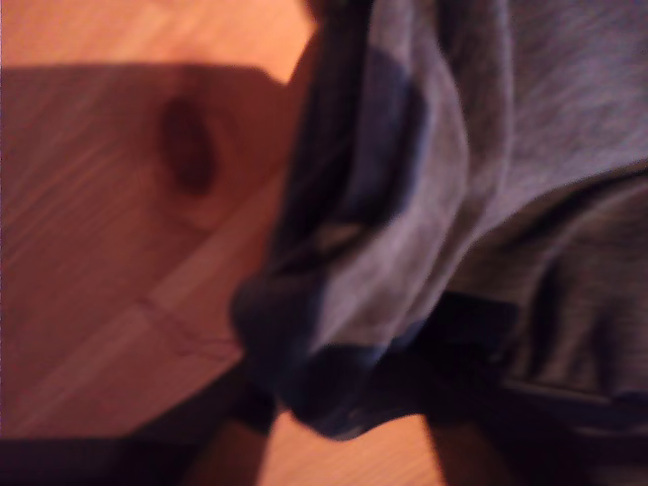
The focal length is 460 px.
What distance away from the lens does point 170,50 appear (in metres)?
0.122

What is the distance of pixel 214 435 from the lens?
8.3 cm

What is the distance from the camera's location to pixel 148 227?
5.51 inches

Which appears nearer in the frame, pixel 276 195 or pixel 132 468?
pixel 132 468

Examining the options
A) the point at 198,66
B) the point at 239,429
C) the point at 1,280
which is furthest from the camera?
the point at 1,280

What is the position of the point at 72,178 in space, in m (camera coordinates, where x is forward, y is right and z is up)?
(0.133, -0.076, 0.021)

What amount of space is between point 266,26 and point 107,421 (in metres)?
0.151

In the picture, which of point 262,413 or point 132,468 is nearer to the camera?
point 132,468

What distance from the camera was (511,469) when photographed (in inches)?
2.92

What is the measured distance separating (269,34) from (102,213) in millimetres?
72

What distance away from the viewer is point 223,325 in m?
0.156

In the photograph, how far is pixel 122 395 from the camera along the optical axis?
17.0 cm

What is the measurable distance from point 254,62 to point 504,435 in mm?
105

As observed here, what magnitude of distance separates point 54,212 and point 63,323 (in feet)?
0.135

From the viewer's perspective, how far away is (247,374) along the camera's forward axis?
10.5 centimetres

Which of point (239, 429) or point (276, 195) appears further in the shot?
point (276, 195)

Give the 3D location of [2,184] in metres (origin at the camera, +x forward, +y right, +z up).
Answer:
(0.134, -0.097, 0.020)

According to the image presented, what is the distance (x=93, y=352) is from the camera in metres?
0.161

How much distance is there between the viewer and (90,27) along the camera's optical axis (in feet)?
0.381

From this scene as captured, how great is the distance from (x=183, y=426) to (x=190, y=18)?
9.9 cm

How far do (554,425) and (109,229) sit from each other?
0.128 meters

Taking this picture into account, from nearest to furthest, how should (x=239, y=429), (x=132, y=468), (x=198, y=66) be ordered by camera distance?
(x=132, y=468)
(x=239, y=429)
(x=198, y=66)

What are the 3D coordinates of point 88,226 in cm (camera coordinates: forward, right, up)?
(14.0, -7.5, 0.8)
